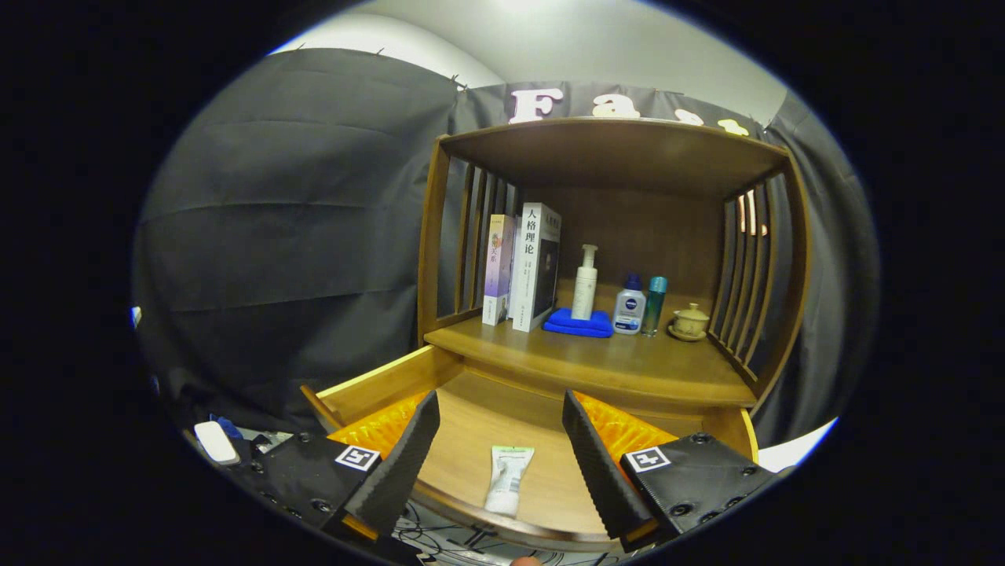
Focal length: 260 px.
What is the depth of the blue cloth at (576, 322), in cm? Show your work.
Real span ≈ 12.3 cm
Opposite edges: (547, 320), (611, 325)
Span in pixels = √((611 - 547)² + (325 - 320)²) = 64 px
Distance from the camera = focal length × real span / span in pixels = 260 × 12.3 / 64 = 50.0 cm
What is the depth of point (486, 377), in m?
0.458
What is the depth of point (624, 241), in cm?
56.2
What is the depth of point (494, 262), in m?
0.465
